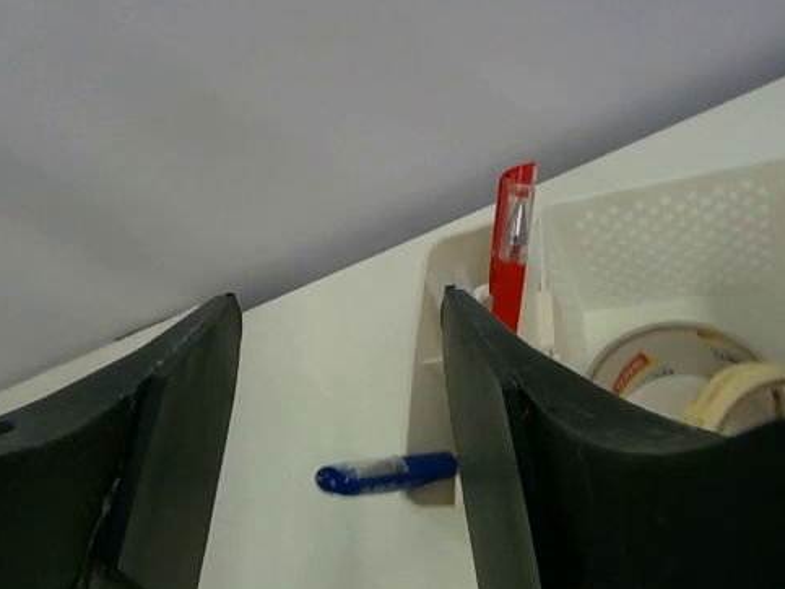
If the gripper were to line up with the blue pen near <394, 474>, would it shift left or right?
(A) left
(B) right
B

